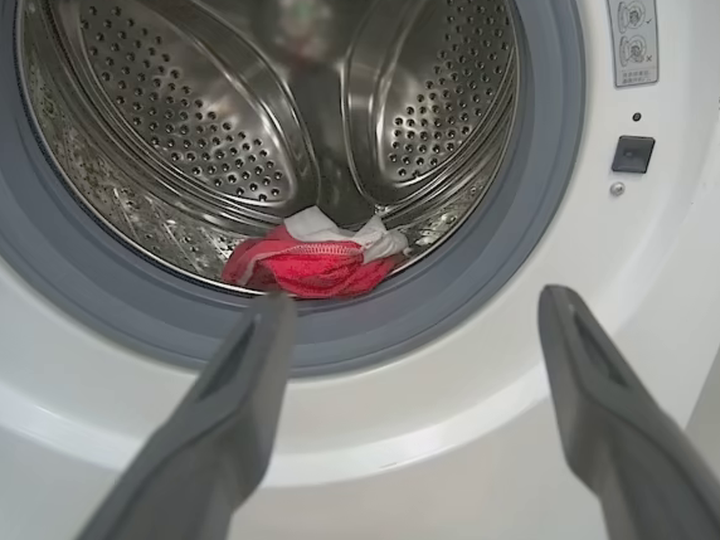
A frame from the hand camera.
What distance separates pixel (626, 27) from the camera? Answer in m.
about 0.289 m

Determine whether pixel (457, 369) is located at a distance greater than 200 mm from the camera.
yes

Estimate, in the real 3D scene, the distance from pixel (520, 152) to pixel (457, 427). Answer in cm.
about 19.3 cm

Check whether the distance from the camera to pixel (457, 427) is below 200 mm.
no

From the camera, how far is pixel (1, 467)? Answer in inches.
about 16.0 in

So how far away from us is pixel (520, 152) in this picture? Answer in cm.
about 34.3 cm

